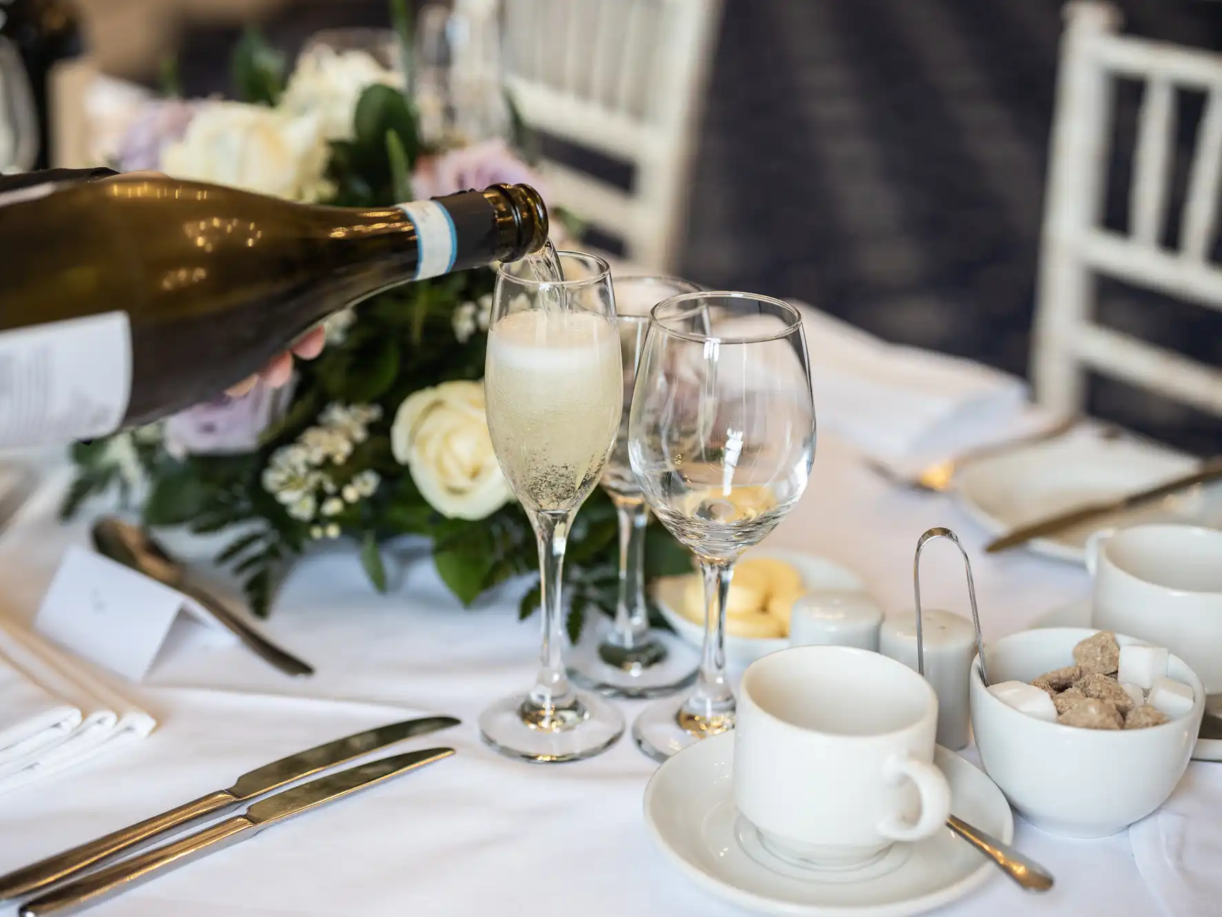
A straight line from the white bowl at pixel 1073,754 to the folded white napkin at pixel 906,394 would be 484 millimetres long.
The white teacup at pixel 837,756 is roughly 84 millimetres across.
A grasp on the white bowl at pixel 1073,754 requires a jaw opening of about 89 millimetres.
